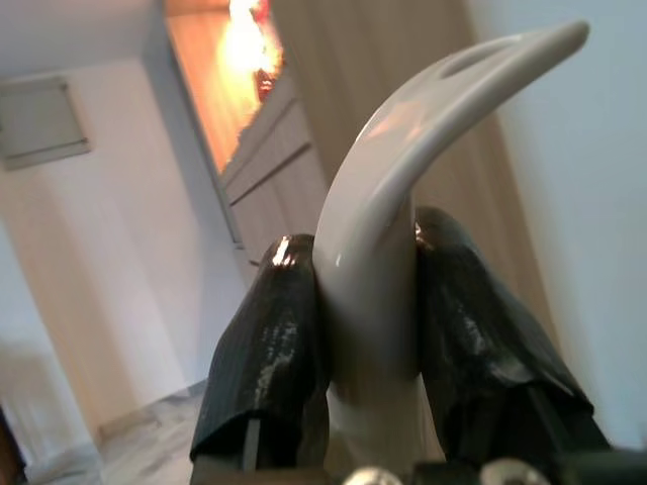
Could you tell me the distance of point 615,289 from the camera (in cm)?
76.2

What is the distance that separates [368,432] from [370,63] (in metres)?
0.827

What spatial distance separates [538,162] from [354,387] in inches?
34.75

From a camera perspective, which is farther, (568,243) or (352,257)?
(568,243)

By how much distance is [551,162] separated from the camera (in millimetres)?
802

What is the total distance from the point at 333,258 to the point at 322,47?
2.650ft

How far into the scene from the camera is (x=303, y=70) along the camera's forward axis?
30.69 inches

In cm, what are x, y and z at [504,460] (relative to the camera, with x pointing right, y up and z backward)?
(3.3, -4.1, -7.5)

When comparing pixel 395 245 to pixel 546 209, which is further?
pixel 546 209

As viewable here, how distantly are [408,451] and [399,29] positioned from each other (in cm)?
88.5

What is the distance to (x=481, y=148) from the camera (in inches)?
34.08

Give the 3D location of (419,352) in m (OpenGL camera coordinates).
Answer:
(0.018, -0.021, -0.076)

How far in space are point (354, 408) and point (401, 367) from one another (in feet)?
0.046

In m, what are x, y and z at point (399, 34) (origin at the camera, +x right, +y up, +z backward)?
(0.154, 0.410, -0.826)

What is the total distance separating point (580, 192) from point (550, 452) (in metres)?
0.836

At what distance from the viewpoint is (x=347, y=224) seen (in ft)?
0.233

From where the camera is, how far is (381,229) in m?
0.067

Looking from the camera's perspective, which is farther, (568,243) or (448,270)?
(568,243)

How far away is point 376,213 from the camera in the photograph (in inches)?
2.67

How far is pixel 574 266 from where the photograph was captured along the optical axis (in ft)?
2.703

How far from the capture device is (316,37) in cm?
78.8
